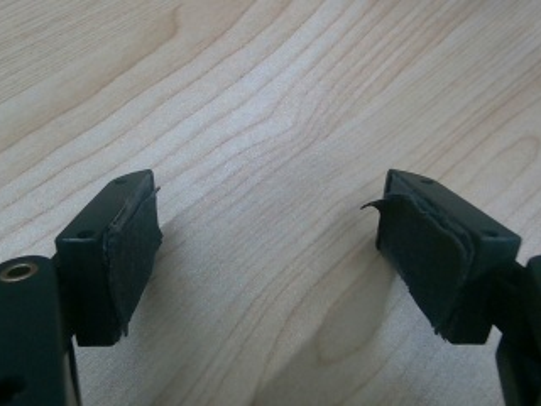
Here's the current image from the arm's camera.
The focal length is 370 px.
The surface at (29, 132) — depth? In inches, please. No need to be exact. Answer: 5
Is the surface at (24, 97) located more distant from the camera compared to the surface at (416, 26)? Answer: No
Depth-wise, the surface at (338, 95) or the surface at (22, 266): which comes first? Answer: surface at (22, 266)
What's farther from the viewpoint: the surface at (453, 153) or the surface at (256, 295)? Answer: surface at (453, 153)
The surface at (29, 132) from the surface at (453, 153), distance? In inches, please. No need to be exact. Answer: 6
